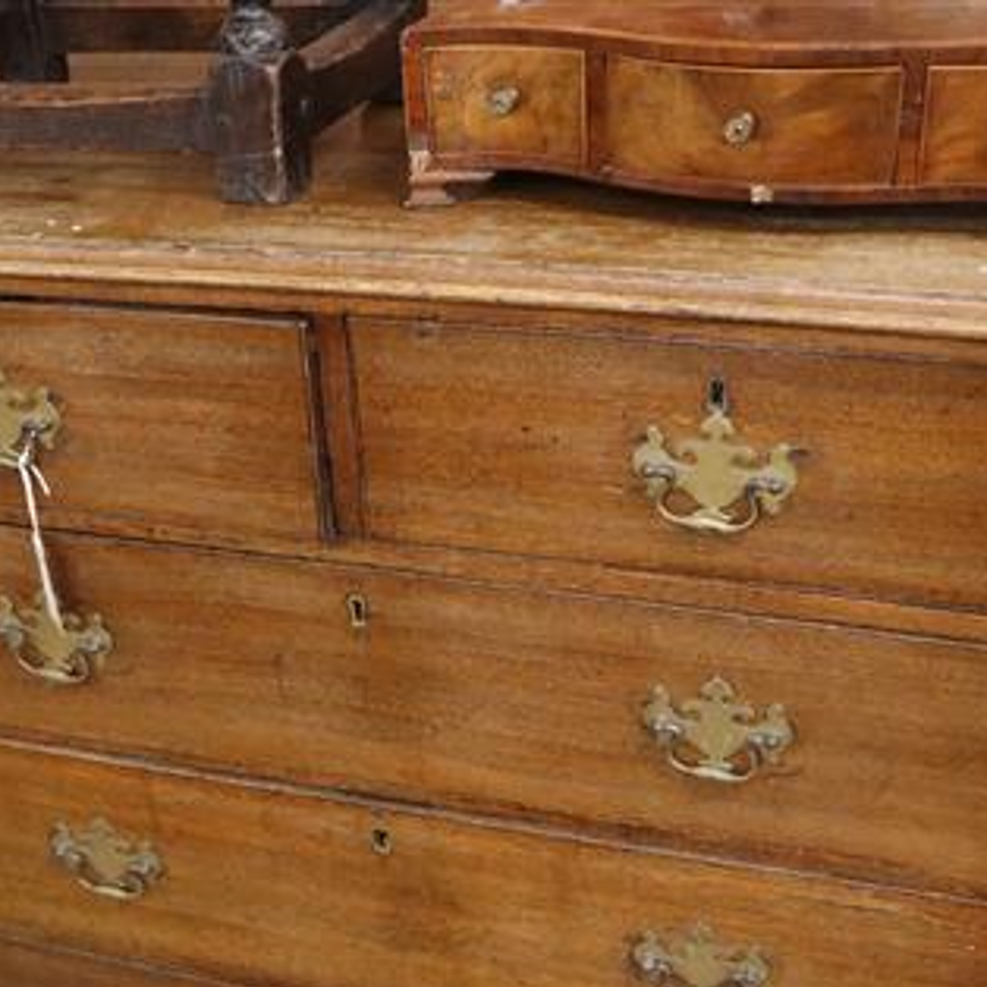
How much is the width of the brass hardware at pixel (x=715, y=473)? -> 0.10 m.
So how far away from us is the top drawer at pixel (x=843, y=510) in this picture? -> 1.62 m.
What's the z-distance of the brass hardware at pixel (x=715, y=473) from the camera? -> 1.63 m.
